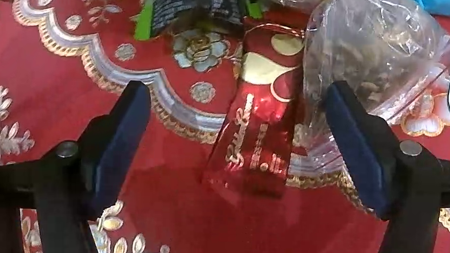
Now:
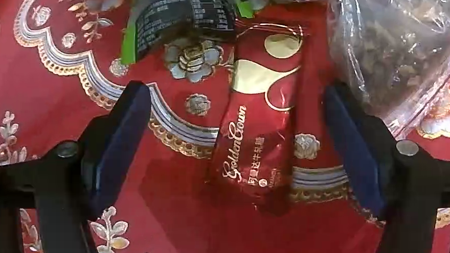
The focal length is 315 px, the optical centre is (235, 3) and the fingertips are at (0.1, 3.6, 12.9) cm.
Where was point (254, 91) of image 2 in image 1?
[260, 82]
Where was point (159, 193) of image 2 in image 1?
[158, 174]
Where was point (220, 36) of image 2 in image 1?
[230, 29]
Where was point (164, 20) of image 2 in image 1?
[185, 2]
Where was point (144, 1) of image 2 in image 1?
out of view
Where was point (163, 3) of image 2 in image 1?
out of view
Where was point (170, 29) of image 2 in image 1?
[188, 13]
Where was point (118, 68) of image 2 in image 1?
[124, 53]
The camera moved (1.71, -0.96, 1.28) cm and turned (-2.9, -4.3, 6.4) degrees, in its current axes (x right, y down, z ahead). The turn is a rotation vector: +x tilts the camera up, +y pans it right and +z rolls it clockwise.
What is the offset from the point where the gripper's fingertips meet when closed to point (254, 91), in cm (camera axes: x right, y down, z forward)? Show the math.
In image 1: (260, 82)
Lens distortion: small
Corrected for the turn = (260, 82) rotated by (2.9, 4.3, -6.4) degrees = (291, 61)
Parallax in x = 291 - 254 = 37 px
Pixels from centre = 291 - 235 = 56 px
Depth = (focal length × move right - pixels from centre × move ahead) / parallax = (315 × 1.71 - 56 × 1.28) / 37 = (538.65 - 71.68) / 37 = 466.97 / 37 = 12.6 cm
Right of the camera = (x - centre x) × depth / focal length = (254 - 235) × 12.6 / 315 = 0.8 cm
Down from the camera = (y - centre y) × depth / focal length = (91 - 3) × 12.6 / 315 = 3.5 cm
Offset = (right, down, depth) - fingertips = (0.8, 3.5, 12.6) - (0.1, 3.6, 12.9) = (0.7, -0.1, -0.3) cm
Is that point where the fingertips would close? yes
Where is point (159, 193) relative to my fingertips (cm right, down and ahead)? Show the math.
In image 1: (158, 174)
Lens distortion: too large to triangulate
Depth by eye ≈ 11.9 cm
Right of the camera ≈ -3.4 cm
Down from the camera ≈ 8.5 cm
Offset = (right, down, depth) - fingertips = (-3.4, 8.5, 11.9) - (0.1, 3.6, 12.9) = (-3.5, 4.9, -1.0) cm
Is that point where the fingertips would close? no
